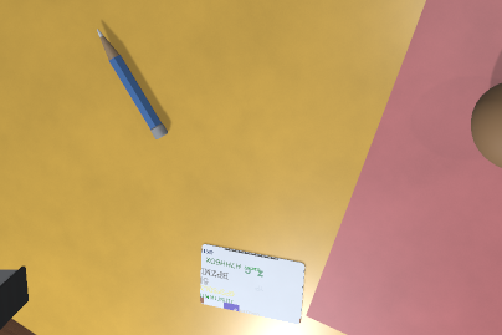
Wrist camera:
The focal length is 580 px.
If the hand keeps moving straight where it points, how far until the fingertips are level with the card in cm? Roughly is fine. Write numbers in words. Thirty-five centimetres.
With 10 centimetres more along my pointing direction, would I still be short of the surface at (500,118)? Yep.
How far in front of the tool tip does the pencil sit along the gripper's pointing direction, ignoring sideways offset in cm? Roughly is fine. Write numbers in words. Thirty-five centimetres.
How far is it, along the gripper's heading, from the fingertips to the surface at (447,242) in cm? Roughly is fine. Write numbers in words. Thirty-one centimetres.
State the up/down offset of the card from the gripper's pointing line in the gripper frame. Give it in cm. Roughly is fine. Write numbers in words. Down by nineteen centimetres.
On which side, left or right, of the fingers is the card? Left.
Should the TCP slide left or right to align with the pencil? Left.
